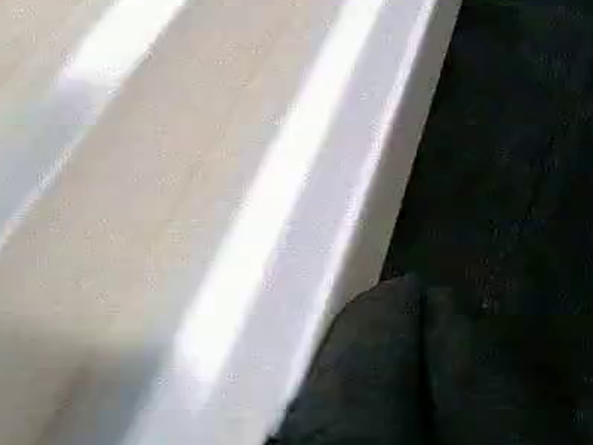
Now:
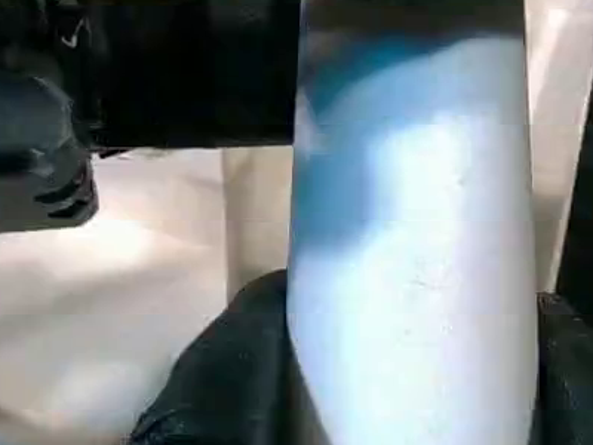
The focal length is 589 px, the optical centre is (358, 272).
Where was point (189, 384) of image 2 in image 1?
on the gripper
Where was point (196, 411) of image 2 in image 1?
on the gripper
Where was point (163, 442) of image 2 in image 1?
on the gripper
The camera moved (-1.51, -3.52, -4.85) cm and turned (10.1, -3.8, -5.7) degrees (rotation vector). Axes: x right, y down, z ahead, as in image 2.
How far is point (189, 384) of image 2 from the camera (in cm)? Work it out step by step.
In image 1: it moves with the camera, so can't triangulate
Depth: about 7.7 cm
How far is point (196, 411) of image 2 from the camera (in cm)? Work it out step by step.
In image 1: it moves with the camera, so can't triangulate
Depth: about 7.1 cm
